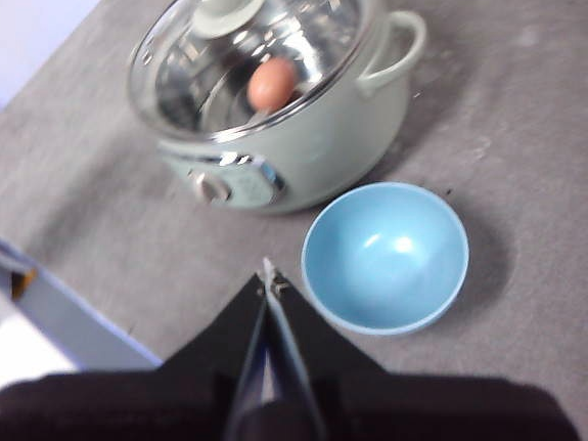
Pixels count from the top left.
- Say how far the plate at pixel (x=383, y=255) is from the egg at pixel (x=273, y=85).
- Approx. 18.8cm
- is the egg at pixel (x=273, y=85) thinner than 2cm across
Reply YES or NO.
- NO
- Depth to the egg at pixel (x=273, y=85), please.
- Approx. 43.9cm
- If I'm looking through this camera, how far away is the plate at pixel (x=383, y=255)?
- Approx. 38.0cm
